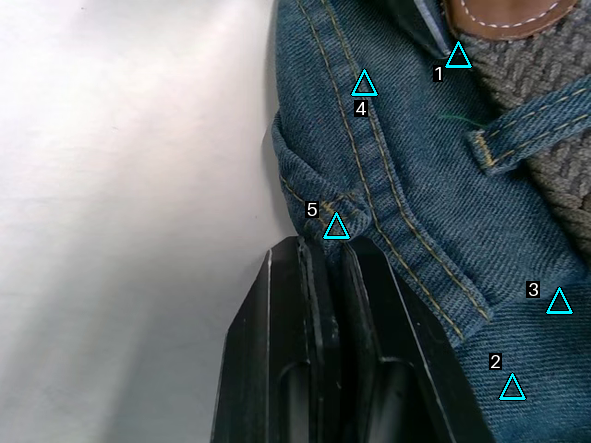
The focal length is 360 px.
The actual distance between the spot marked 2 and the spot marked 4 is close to 8.9 cm.
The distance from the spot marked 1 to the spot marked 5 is 6.5 cm.
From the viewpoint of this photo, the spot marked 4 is 10.5 cm away.
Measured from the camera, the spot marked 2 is 8.6 cm away.
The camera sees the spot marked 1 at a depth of 10.5 cm.
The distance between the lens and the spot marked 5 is 8.8 cm.
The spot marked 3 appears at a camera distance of 9.1 cm.
